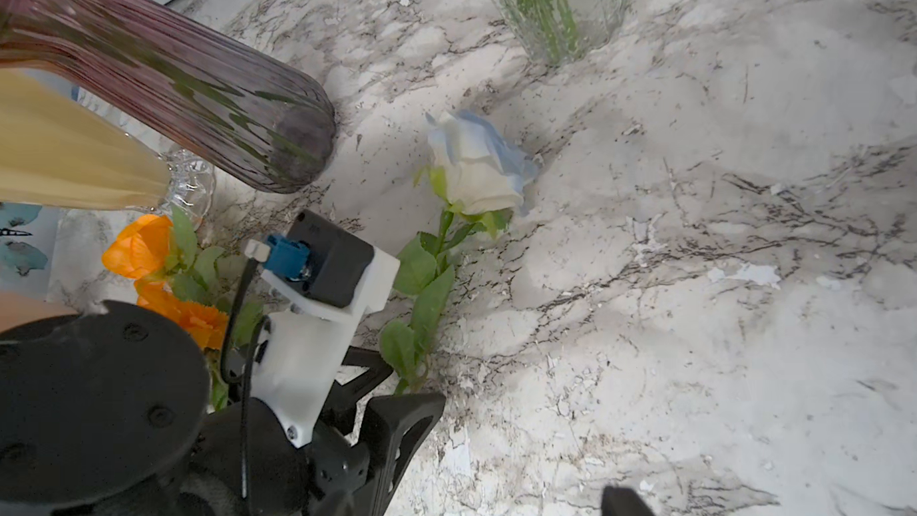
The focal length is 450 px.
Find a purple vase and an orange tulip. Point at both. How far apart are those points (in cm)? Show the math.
Purple vase: at (235, 105), depth ≈ 30.3 cm
Orange tulip: at (138, 252), depth ≈ 41.8 cm
Gap across the image ≈ 17.6 cm
Depth gap = 41.8 − 30.3 = 11.5 cm
Straight-line distance = √(gap across the image² + depth gap²) = √(17.6² + 11.5²) = 21.0 cm
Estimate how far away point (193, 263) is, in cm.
41.1
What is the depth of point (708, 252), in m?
0.247
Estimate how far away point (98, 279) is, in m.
0.541
